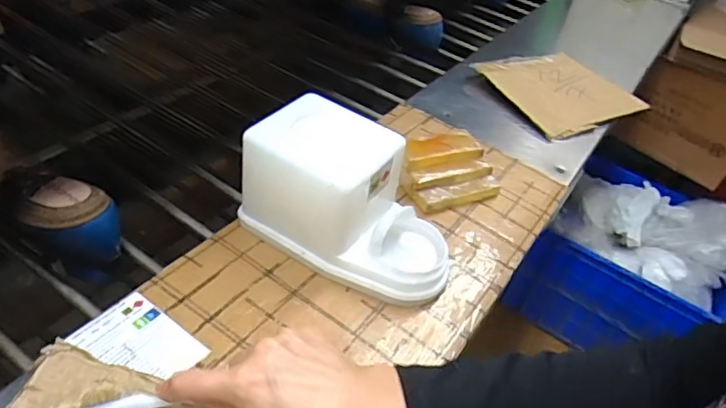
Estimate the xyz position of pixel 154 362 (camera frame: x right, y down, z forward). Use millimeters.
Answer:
(-151, 114, 397)

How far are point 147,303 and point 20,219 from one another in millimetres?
143

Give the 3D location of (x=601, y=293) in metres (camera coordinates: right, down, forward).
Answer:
(0.586, 0.221, 1.349)

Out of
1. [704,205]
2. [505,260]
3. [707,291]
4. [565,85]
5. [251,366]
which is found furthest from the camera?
[704,205]

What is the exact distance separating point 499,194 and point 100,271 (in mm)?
411

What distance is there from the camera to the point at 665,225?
4.563 feet

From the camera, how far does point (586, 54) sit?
1092 mm

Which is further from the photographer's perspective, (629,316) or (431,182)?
(629,316)

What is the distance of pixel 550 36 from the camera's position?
3.608ft

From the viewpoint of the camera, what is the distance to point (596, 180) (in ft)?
4.580

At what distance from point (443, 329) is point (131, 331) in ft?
0.810

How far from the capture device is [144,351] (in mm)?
403

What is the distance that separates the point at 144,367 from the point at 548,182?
474 millimetres

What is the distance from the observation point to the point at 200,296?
1.463ft

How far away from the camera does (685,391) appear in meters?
0.322

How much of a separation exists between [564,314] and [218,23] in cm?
110.2

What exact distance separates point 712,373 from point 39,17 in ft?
3.398

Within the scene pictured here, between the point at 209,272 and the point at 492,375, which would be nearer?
the point at 492,375

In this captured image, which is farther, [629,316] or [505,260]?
[629,316]

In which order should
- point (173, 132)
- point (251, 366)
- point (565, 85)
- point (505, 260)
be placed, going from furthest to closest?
point (173, 132) > point (565, 85) > point (505, 260) > point (251, 366)

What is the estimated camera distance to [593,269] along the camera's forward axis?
4.314 feet

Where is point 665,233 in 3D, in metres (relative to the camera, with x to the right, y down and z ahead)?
(0.759, 0.075, 1.381)

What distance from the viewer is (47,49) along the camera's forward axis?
91.7 cm
